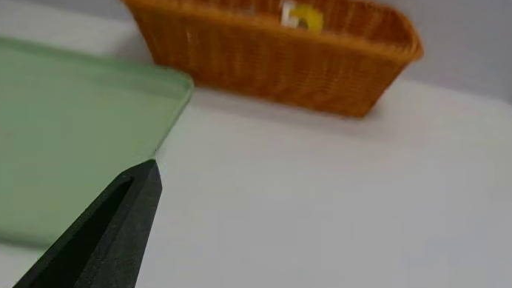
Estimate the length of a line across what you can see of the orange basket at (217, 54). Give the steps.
True size ~ 25.1 cm
Edge pixels: (129, 8), (402, 68)
Size in the image = sqrt((402 - 129)**2 + (68 - 8)**2) = 280 px
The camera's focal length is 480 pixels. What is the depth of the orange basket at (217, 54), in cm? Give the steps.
Depth = focal length * true size / size in the image = 480 * 25.1 / 280 = 43.0 cm
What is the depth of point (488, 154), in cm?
51.3
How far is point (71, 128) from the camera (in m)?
0.38
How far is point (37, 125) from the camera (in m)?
0.38
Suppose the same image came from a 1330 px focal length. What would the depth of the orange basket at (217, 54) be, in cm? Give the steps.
Depth = focal length * true size / size in the image = 1330 * 25.1 / 280 = 119.2 cm
